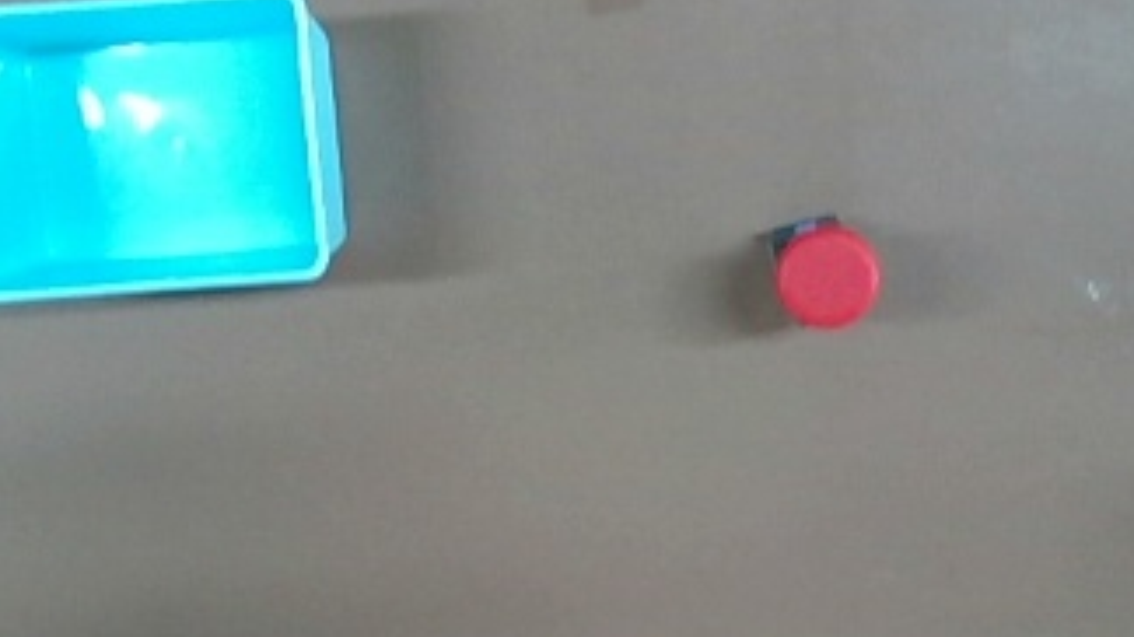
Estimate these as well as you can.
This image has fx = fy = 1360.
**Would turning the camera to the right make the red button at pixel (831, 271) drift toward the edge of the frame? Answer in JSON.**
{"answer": "no"}

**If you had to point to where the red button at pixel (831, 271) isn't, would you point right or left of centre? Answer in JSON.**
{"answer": "left"}

